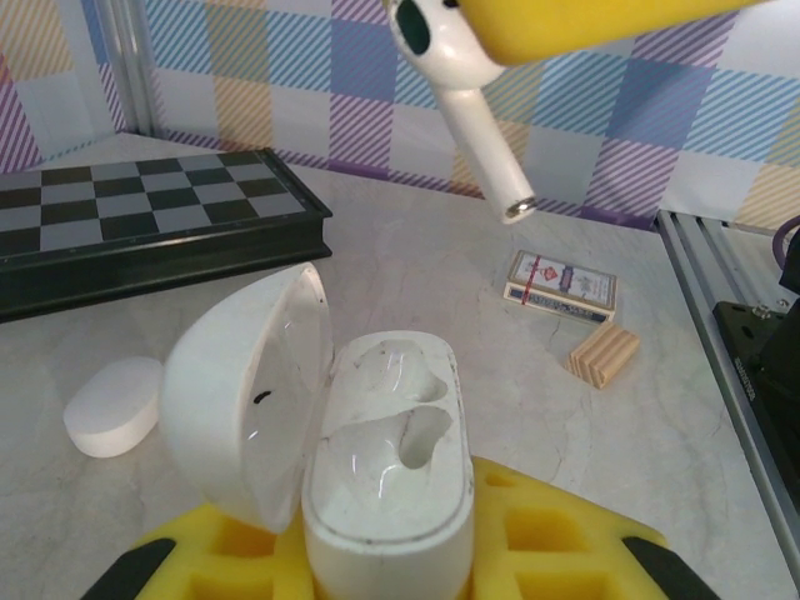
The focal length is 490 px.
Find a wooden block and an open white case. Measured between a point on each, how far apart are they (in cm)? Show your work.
Wooden block: pixel (604, 354), depth ≈ 34.9 cm
Open white case: pixel (376, 476), depth ≈ 5.9 cm
Offset across the image ≈ 15.4 cm
Depth offset = 34.9 − 5.9 = 29.0 cm
Distance = √(offset across the image² + depth offset²) = √(15.4² + 29.0²) = 32.8 cm
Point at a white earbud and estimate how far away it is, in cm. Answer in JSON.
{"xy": [465, 106], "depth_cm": 6.1}
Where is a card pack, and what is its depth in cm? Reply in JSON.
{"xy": [561, 284], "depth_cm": 41.0}
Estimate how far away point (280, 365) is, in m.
0.06
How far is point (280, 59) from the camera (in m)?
0.64
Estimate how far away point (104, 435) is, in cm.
24.8
